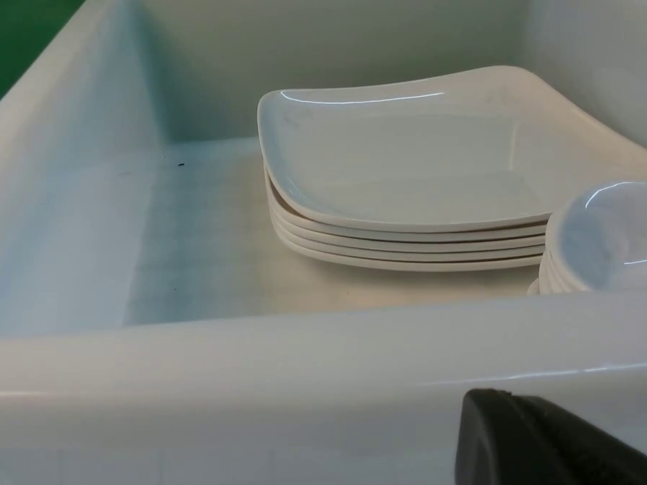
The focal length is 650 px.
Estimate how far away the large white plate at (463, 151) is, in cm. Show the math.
Real span ≈ 23.0 cm
Edge pixels: (270, 172), (617, 133)
Apparent span = √((617 - 270)² + (172 - 133)²) = 349 px
Distance = focal length × real span / apparent span = 650 × 23.0 / 349 = 42.8 cm
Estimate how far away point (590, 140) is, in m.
0.44
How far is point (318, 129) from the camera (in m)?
0.51
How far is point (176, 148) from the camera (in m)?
0.60
